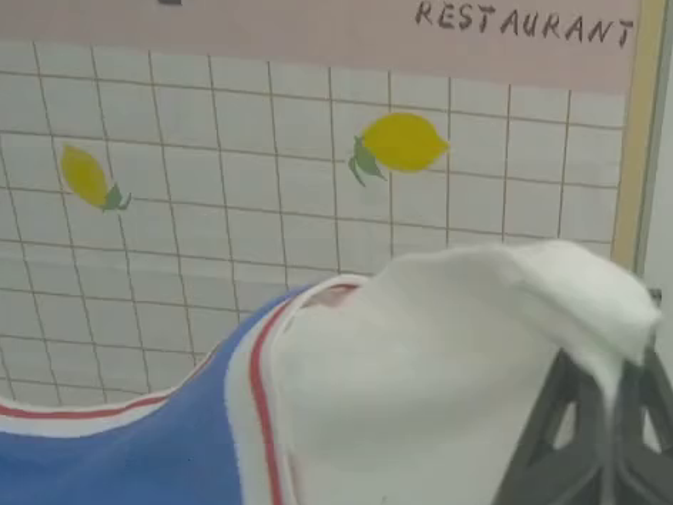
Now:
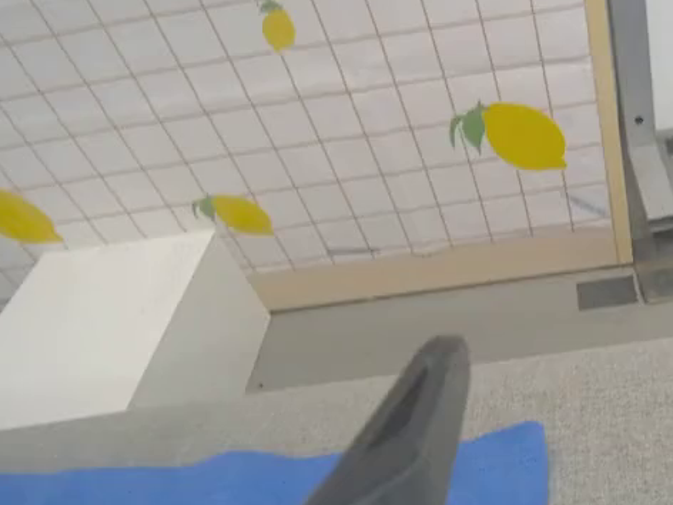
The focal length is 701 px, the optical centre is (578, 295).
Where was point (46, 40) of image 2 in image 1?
[72, 298]
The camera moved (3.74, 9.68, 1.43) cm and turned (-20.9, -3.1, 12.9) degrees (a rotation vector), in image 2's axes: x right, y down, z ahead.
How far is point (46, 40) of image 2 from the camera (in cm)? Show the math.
Match in image 1: (72, 298)
Lens distortion: too large to triangulate
Depth ~ 58.1 cm
